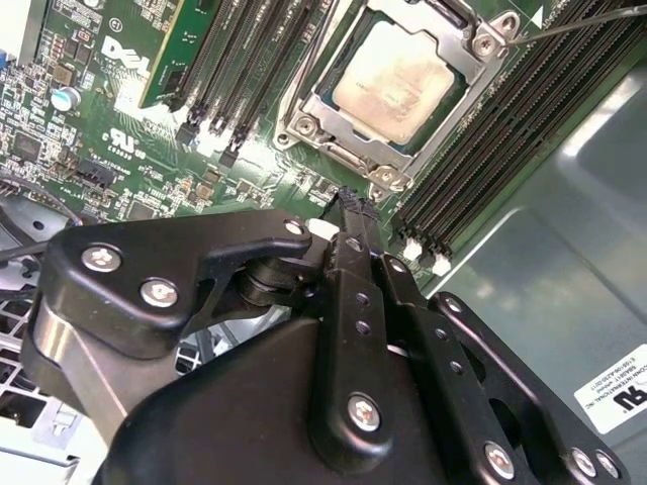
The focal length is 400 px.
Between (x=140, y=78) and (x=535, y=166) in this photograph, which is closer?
(x=140, y=78)

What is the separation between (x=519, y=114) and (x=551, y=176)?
3.6 cm

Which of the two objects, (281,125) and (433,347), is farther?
(281,125)

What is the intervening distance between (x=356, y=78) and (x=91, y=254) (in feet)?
0.446

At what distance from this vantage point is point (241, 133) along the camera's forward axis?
189 mm

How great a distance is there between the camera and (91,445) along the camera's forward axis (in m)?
0.182

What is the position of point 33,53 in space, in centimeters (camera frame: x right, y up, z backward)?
(-12.0, 7.8, -16.5)

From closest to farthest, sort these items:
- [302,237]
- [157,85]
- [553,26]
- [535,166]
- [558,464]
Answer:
[558,464], [302,237], [157,85], [553,26], [535,166]

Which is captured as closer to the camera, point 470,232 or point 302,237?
point 302,237

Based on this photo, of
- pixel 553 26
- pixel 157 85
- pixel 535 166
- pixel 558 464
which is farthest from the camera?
pixel 535 166

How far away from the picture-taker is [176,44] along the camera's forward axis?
0.473 ft

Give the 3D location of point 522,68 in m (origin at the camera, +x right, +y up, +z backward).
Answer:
(0.090, 0.077, -0.178)

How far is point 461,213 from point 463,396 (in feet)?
0.508

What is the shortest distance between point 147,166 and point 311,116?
85mm

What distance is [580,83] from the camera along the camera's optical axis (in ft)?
0.598

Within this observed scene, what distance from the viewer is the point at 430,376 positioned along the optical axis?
0.081m

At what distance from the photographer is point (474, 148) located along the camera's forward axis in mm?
198

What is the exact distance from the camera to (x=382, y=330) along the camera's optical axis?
0.282 feet

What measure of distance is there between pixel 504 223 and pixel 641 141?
6.7 centimetres

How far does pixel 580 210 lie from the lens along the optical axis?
0.574ft

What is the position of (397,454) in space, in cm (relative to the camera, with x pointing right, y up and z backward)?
(1.3, -3.5, -6.5)

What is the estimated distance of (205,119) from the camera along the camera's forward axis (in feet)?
0.593

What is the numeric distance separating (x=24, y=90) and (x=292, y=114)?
0.118 meters
